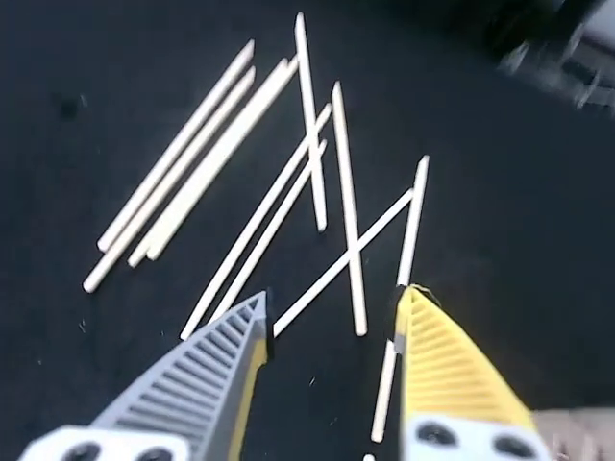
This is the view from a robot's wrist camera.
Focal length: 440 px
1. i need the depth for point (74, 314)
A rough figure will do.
around 24 centimeters
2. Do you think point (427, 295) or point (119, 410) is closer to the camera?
point (119, 410)
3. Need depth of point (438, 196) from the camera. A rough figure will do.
around 30 centimeters
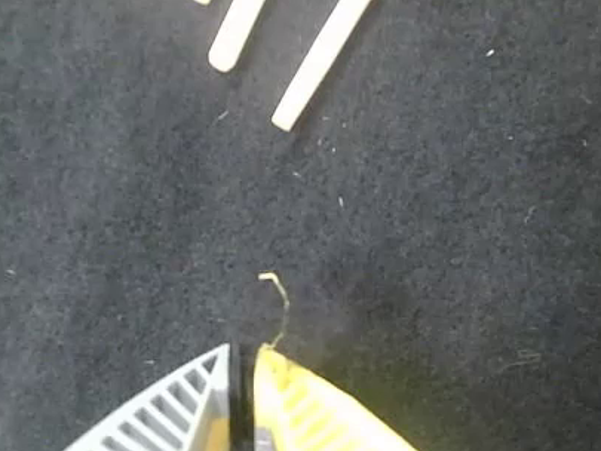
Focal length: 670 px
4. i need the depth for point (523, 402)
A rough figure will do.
around 14 centimeters
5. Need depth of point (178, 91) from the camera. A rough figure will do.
around 15 centimeters
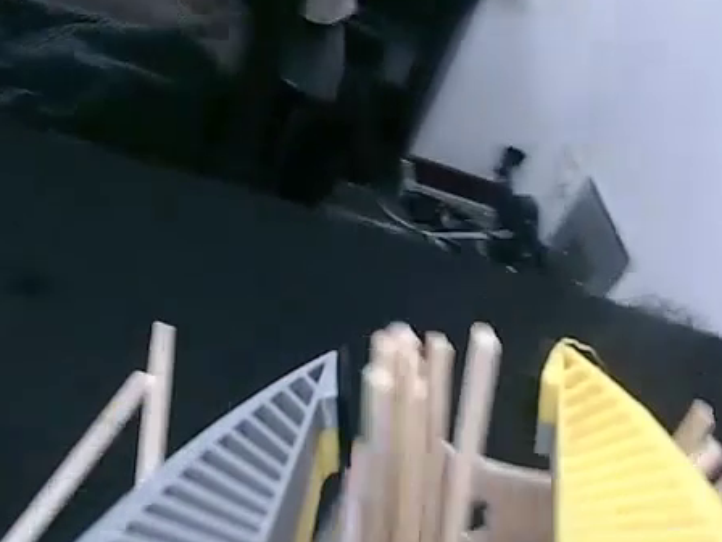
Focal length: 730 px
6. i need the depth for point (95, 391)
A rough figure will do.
around 34 centimeters
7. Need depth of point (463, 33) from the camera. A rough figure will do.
around 181 centimeters
